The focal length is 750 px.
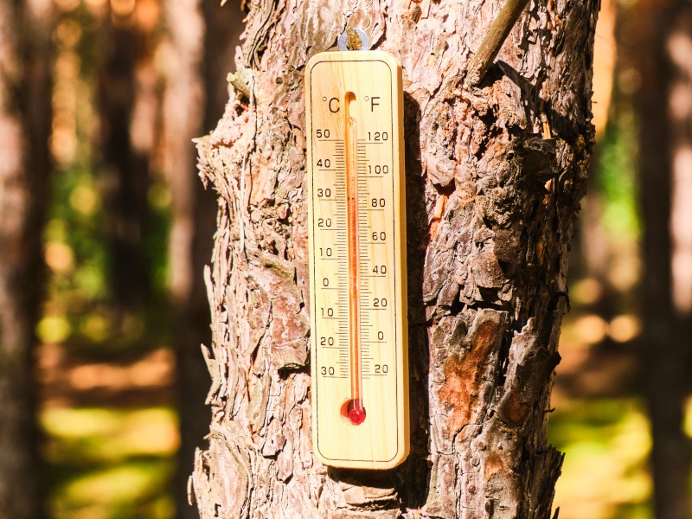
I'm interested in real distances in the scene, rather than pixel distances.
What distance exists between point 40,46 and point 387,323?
4.94 m

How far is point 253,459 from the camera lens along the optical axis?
1.38 metres

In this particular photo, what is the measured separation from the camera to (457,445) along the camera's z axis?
1273 mm

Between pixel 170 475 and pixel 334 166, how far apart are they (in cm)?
706

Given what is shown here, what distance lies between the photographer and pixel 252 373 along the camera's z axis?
4.51 ft

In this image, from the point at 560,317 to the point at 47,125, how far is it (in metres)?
4.72

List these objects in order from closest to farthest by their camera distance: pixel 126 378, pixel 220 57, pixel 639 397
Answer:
pixel 220 57 < pixel 639 397 < pixel 126 378

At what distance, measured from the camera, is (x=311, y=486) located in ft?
4.33

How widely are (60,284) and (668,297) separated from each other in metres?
13.4

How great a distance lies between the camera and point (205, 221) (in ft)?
14.6

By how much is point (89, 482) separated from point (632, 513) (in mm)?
5183

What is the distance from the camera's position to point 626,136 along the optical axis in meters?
14.2

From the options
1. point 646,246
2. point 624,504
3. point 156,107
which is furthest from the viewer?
point 156,107

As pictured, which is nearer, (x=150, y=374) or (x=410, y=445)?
(x=410, y=445)

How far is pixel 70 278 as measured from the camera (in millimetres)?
15234

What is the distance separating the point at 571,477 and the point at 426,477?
6.39 meters

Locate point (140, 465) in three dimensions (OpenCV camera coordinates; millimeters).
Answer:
(-2171, 2180, 7953)

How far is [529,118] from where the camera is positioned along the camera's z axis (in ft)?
4.14

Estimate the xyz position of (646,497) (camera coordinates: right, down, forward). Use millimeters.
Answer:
(2658, 2108, 6656)

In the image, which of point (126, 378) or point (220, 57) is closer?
point (220, 57)

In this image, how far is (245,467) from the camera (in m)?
1.38

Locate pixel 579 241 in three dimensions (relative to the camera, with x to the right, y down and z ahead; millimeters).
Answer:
(5072, -384, 16312)
